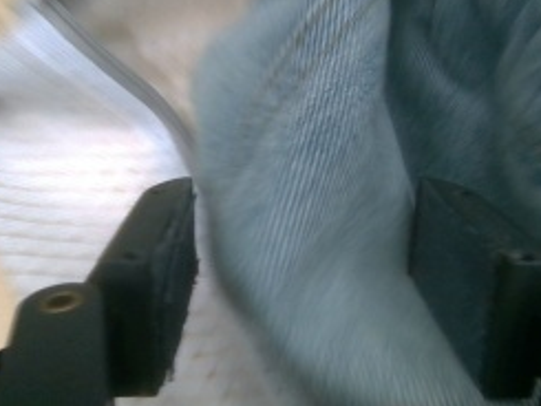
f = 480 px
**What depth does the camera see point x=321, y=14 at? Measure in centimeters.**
~9.7 cm

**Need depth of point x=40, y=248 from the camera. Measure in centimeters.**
~14.0 cm

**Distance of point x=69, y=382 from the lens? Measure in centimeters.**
~5.5 cm

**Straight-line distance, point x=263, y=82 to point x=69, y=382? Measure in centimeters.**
~6.9 cm

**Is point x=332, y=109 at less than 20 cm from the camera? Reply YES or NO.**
YES

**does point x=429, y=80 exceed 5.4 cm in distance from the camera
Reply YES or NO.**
YES

